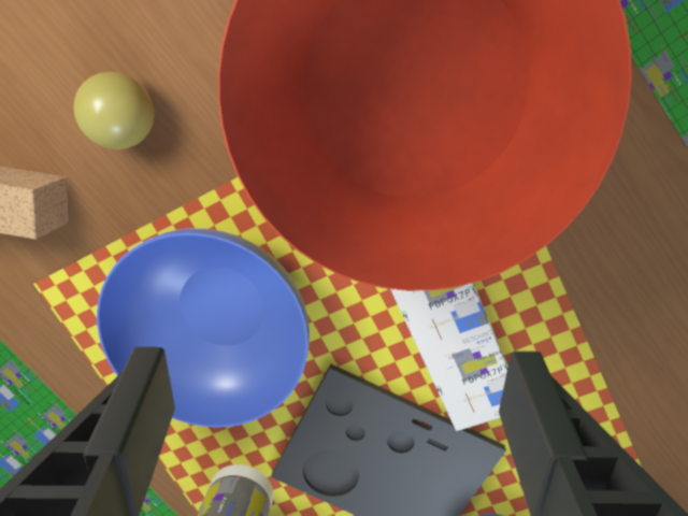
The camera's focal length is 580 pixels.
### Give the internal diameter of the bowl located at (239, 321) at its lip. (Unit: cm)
17.0 cm

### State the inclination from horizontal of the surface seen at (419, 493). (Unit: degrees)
0°

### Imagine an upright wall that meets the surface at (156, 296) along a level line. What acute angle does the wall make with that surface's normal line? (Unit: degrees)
30°

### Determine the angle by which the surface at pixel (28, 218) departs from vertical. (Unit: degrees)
88°

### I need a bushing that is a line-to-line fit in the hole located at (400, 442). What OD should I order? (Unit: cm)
2.5 cm

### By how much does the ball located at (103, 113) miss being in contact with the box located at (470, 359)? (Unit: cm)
21.1 cm

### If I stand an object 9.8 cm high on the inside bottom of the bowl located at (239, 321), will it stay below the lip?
no

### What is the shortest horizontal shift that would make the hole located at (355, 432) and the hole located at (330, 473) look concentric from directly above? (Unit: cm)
5.4 cm

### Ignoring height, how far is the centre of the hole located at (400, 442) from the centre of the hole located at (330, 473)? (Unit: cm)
7.8 cm

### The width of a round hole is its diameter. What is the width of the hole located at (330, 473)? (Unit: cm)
5.5 cm

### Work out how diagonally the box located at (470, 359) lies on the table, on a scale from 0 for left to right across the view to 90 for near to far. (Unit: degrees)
65°

